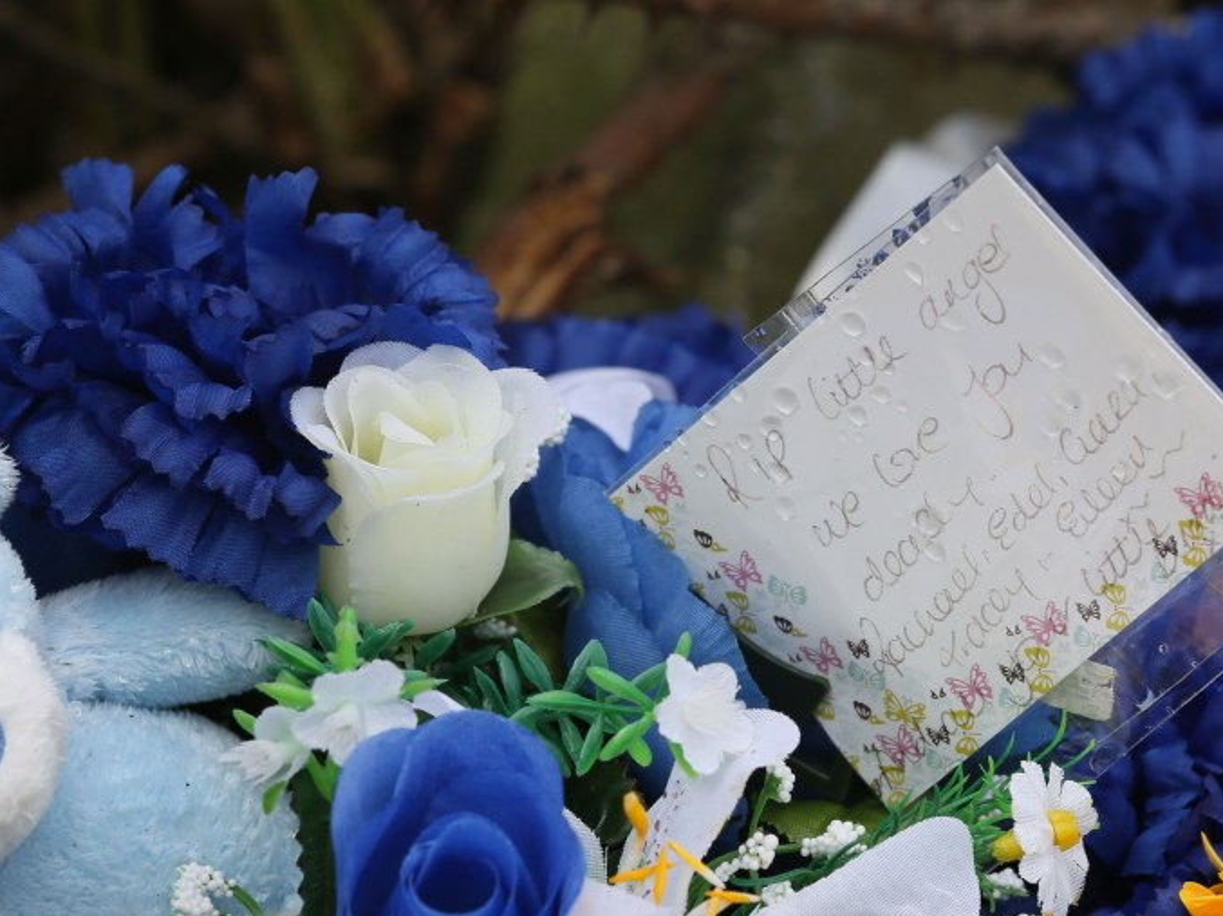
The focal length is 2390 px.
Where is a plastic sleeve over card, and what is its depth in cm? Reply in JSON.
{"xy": [987, 494], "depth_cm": 46.0}
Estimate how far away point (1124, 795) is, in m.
0.48
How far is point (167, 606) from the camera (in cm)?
43.5
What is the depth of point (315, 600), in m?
0.43
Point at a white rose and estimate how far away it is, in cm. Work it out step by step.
Location: (421, 477)
Edges: (396, 618), (447, 347)
Span in the image = √((447 - 396)² + (618 - 347)²) = 276 px
Real span ≈ 5.0 cm
Depth = focal length · real span / span in the image = 2390 · 5.0 / 276 = 43.3 cm
